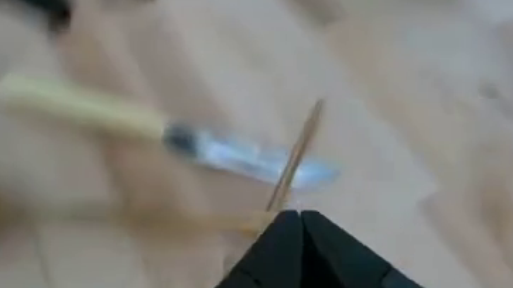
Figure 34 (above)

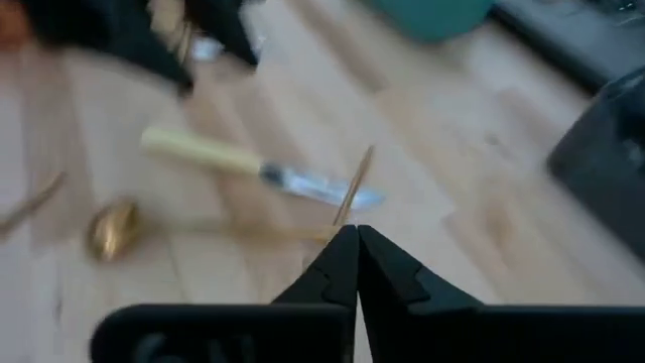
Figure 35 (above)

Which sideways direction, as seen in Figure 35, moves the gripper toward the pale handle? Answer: left
